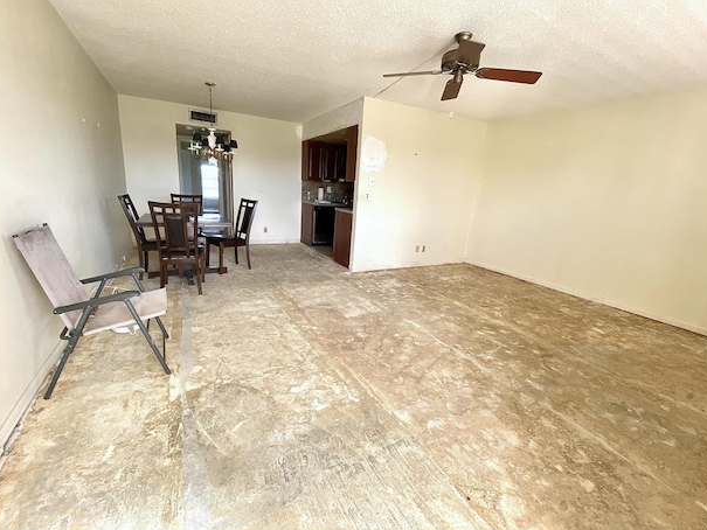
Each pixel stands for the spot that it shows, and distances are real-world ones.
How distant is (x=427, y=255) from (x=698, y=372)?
3.25m

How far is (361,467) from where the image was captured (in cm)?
137

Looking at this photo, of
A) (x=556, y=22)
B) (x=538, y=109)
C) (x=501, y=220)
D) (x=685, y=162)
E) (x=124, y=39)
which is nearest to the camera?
(x=556, y=22)

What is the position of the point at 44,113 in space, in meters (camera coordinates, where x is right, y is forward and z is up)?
(-2.15, 2.02, 1.05)

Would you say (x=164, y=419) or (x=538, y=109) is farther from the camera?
(x=538, y=109)

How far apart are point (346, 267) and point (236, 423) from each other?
320cm

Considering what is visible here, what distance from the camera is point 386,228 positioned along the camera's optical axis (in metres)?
4.57

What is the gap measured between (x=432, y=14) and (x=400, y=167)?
2419 mm

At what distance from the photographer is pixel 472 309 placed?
3.33 meters

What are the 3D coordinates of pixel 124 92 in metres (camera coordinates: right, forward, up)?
(-3.38, 4.29, 2.54)

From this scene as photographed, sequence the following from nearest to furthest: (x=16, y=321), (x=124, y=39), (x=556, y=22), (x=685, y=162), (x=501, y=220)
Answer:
(x=16, y=321) < (x=556, y=22) < (x=124, y=39) < (x=685, y=162) < (x=501, y=220)

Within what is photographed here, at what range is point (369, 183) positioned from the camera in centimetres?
423

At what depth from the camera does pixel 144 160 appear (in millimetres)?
4763

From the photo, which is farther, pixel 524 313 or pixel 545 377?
pixel 524 313

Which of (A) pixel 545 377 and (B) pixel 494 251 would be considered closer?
(A) pixel 545 377

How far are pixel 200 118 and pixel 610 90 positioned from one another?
18.5 feet

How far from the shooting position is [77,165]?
2.61 m

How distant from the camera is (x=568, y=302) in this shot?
12.4ft

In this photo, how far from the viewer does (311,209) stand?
5.80 meters

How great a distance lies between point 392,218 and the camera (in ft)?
15.0

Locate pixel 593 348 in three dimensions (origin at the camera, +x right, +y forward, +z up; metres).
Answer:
(2.08, 2.66, -0.72)

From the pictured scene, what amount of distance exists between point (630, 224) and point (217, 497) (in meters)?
4.62

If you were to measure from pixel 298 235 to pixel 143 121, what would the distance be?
3.21 meters
